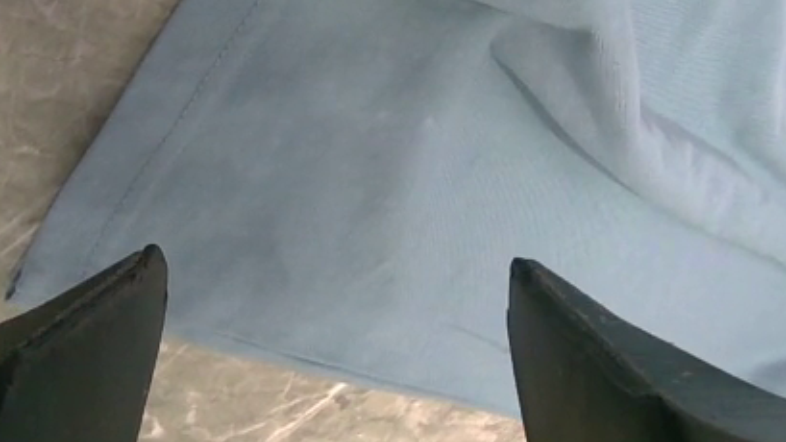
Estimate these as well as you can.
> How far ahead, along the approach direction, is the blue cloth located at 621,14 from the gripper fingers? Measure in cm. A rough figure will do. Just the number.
8
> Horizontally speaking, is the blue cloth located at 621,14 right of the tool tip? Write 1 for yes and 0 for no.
1
